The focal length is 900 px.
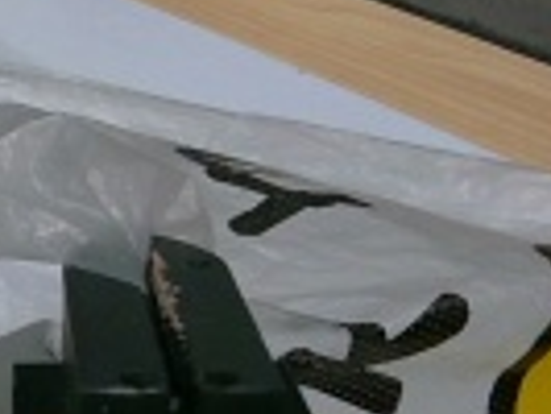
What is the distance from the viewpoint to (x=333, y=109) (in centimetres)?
41.4

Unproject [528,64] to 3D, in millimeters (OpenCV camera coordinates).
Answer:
(117, -68, 479)

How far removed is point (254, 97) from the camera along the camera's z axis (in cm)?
41.7

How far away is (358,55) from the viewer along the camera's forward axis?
1.546 ft

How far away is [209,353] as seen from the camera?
0.082 metres

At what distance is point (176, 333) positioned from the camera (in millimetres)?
86

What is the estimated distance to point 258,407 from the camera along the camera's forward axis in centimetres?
7.7

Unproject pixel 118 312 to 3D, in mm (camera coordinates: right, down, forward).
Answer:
(-16, 11, 91)

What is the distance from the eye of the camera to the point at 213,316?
0.090 meters

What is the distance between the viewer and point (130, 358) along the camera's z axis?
8.3 cm

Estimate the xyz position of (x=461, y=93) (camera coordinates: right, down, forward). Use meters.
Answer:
(0.083, -0.053, 0.460)

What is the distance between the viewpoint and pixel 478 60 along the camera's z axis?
1.567 ft
